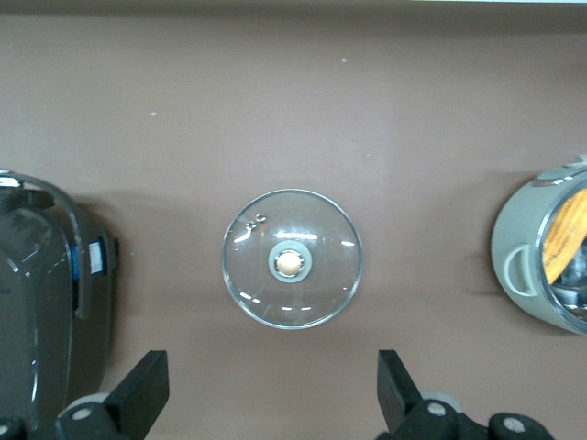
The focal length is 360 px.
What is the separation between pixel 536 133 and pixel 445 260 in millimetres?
260

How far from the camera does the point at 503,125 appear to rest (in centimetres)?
59.0

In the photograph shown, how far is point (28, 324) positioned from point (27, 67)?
0.461 metres

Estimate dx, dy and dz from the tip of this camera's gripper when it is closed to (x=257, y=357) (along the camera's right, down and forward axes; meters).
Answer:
(-0.058, 0.170, 0.451)

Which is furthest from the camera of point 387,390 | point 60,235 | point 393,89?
point 393,89

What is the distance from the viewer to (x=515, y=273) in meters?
0.500

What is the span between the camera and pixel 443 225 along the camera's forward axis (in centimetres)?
59.8

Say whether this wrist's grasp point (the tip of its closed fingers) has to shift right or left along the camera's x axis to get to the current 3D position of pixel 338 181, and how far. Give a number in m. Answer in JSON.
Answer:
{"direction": "right", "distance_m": 0.082}

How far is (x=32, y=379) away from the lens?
43.4 cm

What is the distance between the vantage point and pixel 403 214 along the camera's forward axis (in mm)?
600

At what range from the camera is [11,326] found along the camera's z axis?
16.87 inches

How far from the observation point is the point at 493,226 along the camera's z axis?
59.5cm

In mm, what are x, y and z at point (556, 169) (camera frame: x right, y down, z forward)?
(390, -83, 529)

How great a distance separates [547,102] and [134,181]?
0.710 meters

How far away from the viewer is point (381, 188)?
60.1 cm

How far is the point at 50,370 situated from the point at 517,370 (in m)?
0.709

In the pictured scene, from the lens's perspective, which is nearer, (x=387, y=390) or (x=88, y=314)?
(x=387, y=390)

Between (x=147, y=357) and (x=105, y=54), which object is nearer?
(x=147, y=357)

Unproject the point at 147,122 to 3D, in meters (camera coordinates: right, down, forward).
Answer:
(-0.257, -0.176, 0.610)

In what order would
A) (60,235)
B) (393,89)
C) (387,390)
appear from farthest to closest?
1. (393,89)
2. (60,235)
3. (387,390)

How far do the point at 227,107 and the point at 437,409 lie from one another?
1.915 feet

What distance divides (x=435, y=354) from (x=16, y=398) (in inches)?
23.91

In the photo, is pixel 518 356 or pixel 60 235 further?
pixel 518 356

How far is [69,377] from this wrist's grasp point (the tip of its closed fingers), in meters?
0.445

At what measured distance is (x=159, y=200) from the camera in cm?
61.3

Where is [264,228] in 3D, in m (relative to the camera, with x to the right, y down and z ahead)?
(-0.054, 0.008, 0.609)

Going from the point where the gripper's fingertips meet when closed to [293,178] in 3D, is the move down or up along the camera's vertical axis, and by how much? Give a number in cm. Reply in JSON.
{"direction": "up", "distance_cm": 14.0}
